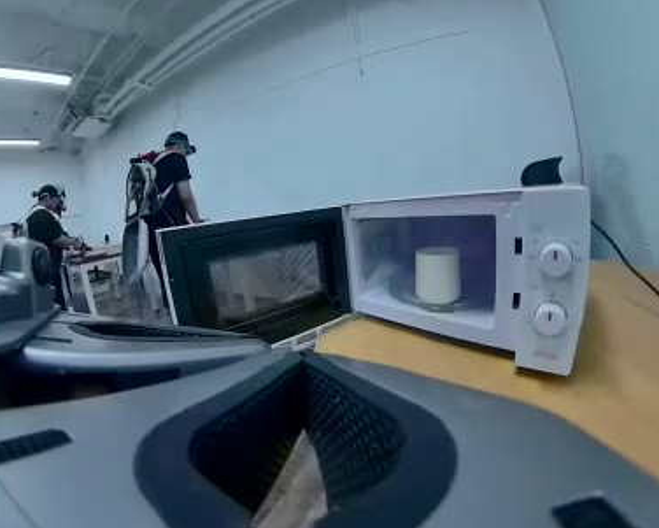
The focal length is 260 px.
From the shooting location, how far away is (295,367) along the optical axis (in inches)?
3.89

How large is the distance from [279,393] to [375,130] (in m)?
2.193

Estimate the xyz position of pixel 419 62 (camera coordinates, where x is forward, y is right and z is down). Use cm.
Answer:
(166.7, 73.7, -152.6)

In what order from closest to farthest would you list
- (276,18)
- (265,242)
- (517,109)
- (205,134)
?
(265,242) < (517,109) < (276,18) < (205,134)

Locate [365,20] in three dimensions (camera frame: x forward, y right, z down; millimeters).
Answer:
(1715, 361, -2055)

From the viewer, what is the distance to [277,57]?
2.092m

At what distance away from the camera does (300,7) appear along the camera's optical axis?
1.866 metres

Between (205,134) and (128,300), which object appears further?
(128,300)

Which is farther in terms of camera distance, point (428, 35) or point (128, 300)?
point (128, 300)

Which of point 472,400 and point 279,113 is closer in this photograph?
point 472,400

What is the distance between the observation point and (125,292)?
345.7 centimetres

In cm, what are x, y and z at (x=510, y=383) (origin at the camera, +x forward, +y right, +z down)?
(33.8, 26.2, 17.6)

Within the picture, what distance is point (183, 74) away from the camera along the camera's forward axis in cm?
260.0

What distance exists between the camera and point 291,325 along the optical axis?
51.8 cm

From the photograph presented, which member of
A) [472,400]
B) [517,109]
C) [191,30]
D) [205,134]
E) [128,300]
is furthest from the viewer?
[128,300]

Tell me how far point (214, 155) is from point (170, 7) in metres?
1.789

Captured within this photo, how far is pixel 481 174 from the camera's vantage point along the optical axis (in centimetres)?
170.5

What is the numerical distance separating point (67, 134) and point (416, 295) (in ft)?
20.385

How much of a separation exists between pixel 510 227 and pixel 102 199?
612.0 centimetres

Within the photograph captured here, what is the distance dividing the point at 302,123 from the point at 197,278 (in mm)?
2190

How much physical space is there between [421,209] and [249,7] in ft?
8.296

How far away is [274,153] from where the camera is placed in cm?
234.2

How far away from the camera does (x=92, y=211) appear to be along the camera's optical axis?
433.6 centimetres
